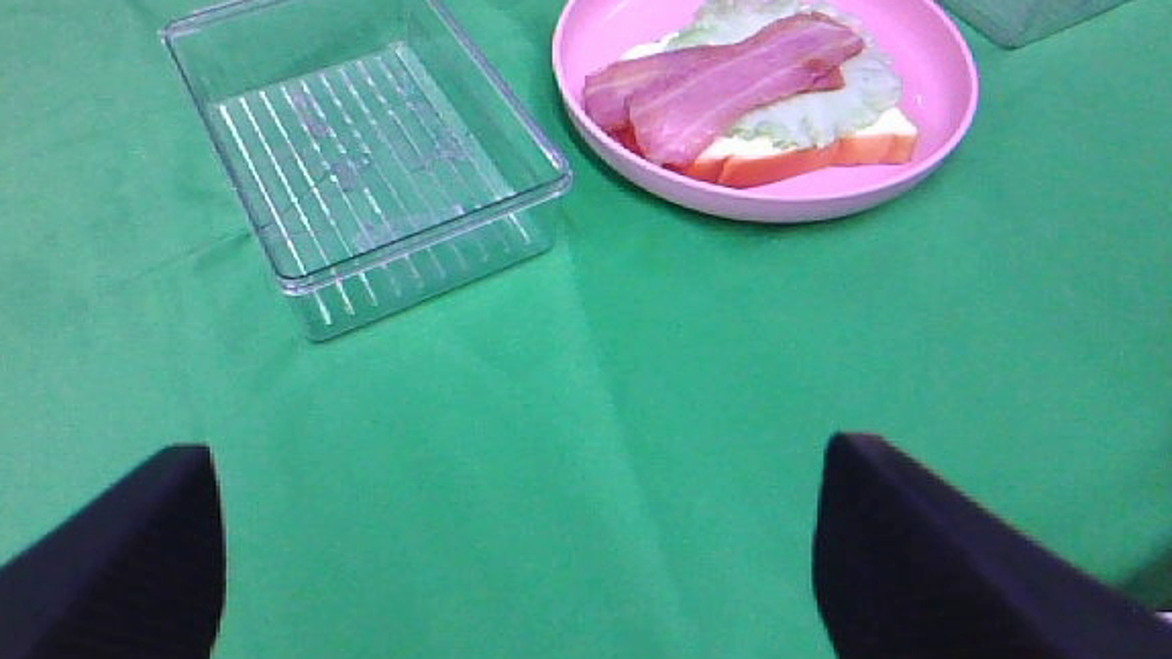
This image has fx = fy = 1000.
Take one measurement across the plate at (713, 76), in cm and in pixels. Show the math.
Physical span ≈ 20.9 cm
Edges: (555, 76), (977, 76)
Span in the image = 977 - 555 = 422 px
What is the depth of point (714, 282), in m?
0.454
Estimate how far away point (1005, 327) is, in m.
0.438
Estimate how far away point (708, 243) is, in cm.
47.0
